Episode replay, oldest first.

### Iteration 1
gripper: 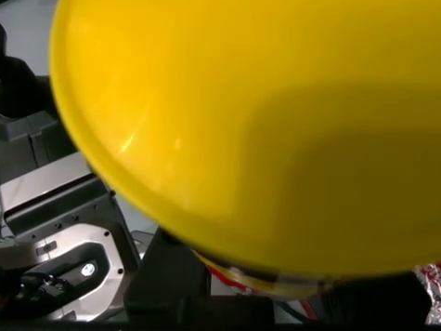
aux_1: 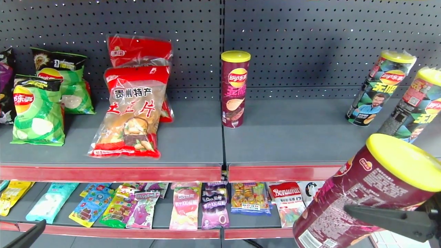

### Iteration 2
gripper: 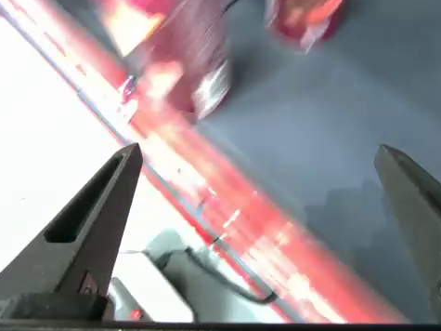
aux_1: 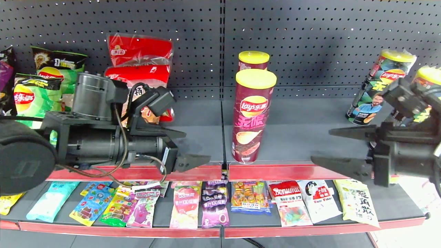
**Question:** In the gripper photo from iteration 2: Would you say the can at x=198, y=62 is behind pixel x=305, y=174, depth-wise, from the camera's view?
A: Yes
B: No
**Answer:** B: No

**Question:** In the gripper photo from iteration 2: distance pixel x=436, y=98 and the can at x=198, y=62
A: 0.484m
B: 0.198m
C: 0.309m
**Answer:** B: 0.198m


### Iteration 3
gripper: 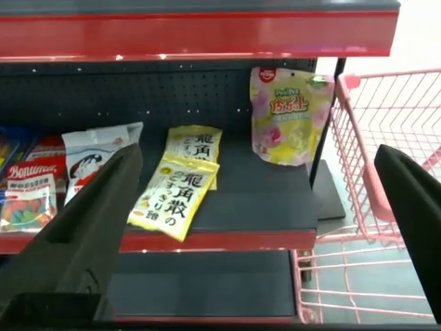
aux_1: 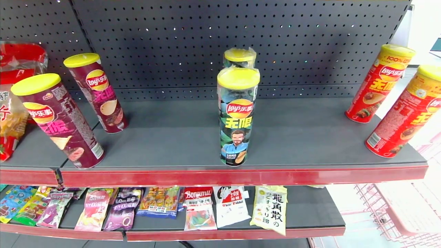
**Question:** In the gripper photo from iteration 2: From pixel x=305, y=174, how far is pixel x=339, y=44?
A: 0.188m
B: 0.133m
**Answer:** B: 0.133m

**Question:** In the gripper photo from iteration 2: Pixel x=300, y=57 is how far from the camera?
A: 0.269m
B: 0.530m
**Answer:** A: 0.269m

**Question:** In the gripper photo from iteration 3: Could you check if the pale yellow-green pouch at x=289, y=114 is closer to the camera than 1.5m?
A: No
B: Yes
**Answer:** B: Yes

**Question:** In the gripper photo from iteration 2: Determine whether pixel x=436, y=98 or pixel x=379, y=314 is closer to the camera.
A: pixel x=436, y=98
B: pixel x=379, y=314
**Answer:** B: pixel x=379, y=314

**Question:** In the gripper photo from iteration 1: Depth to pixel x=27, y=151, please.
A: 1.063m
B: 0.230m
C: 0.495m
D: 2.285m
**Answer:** C: 0.495m

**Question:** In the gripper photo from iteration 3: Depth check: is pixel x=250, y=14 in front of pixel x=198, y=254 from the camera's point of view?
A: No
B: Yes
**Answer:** B: Yes

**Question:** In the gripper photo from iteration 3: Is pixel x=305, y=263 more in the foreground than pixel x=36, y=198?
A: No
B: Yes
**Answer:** A: No

